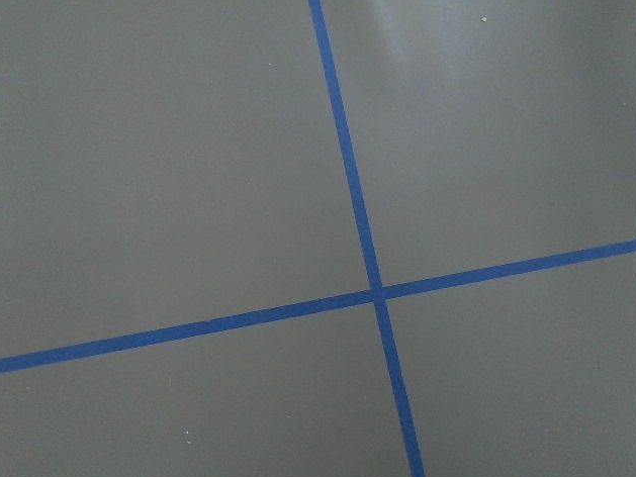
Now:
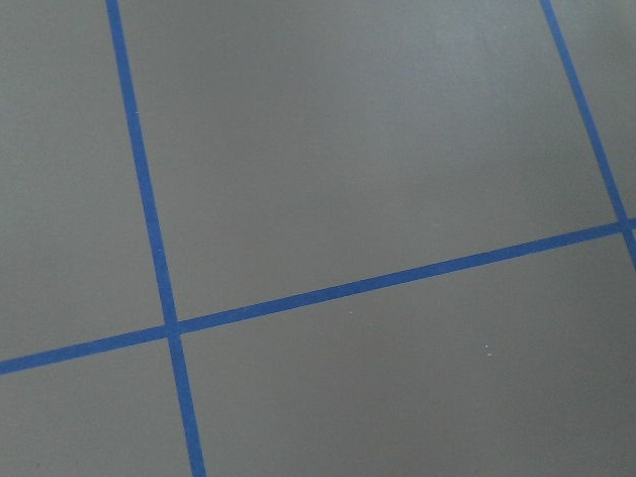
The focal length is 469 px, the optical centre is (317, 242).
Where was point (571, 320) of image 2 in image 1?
[300, 403]
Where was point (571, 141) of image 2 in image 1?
[329, 196]
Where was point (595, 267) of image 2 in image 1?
[337, 341]
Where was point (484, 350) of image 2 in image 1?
[189, 435]
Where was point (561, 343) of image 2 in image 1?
[284, 429]
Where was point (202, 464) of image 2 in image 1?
out of view
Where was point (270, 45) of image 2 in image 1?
out of view
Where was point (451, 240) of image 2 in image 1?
[168, 304]
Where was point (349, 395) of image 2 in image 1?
out of view
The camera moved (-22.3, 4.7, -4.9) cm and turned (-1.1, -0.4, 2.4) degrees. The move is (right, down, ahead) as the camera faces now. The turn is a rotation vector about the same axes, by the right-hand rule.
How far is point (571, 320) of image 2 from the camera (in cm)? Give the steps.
Match in image 1: (300, 403)
Lens distortion: small
Without the rotation = (300, 403) rotated by (1.1, 0.4, -2.4) degrees = (310, 393)
Disparity in x = 310 - 571 = -261 px
Pixels from centre = 310 - 317 = -7 px
Depth = (focal length * move right - pixels from centre * move ahead) / disparity = (469 * (-22.3) - (-7) * (-4.9)) / (-261) = (-10458.7 - 34.3) / (-261) = -10493 / (-261) = 40.2 cm
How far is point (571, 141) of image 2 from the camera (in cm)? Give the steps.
Match in image 1: (329, 196)
Lens distortion: small
Without the rotation = (329, 196) rotated by (1.1, 0.4, -2.4) degrees = (330, 186)
Disparity in x = 330 - 571 = -241 px
Pixels from centre = 330 - 317 = 13 px
Depth = (focal length * move right - pixels from centre * move ahead) / disparity = (469 * (-22.3) - 13 * (-4.9)) / (-241) = (-10458.7 - (-63.7)) / (-241) = -10395 / (-241) = 43.1 cm
